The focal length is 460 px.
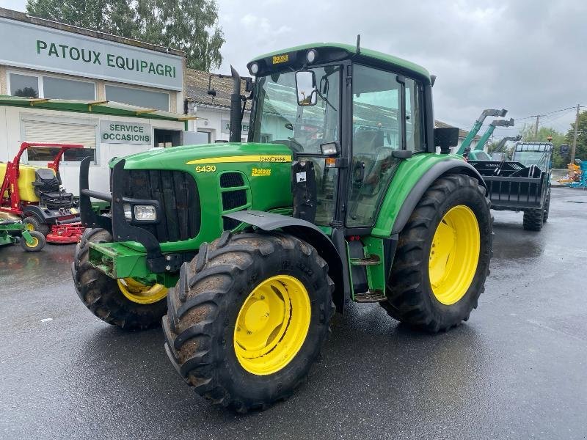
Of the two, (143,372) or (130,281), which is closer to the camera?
(143,372)

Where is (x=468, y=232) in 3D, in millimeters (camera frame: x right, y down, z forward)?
(1781, 123, 4672)

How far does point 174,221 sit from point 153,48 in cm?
1208

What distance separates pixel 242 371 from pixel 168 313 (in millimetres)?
578

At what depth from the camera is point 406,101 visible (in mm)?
4246

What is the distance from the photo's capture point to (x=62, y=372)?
11.3ft

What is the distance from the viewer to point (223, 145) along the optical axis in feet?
12.0

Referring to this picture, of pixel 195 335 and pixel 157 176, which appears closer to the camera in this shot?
pixel 195 335

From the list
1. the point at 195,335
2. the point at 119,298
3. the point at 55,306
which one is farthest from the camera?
the point at 55,306

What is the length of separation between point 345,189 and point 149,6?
2753 centimetres

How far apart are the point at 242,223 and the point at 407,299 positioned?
157 cm

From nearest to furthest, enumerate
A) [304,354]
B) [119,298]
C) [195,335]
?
[195,335] → [304,354] → [119,298]

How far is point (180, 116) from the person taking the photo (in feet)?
43.7

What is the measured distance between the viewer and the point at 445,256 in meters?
4.67

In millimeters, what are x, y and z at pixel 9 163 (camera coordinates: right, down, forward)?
(-5536, -1110, 8961)

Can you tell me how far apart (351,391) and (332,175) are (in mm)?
1649

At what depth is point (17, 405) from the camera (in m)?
3.00

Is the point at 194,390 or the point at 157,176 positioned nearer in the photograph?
the point at 194,390

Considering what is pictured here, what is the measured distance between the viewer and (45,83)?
38.7ft

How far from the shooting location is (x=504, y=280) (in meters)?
6.25

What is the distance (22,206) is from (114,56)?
591 centimetres

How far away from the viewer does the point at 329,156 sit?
142 inches

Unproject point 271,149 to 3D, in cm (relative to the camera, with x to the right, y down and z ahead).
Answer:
(-17, -56, 368)
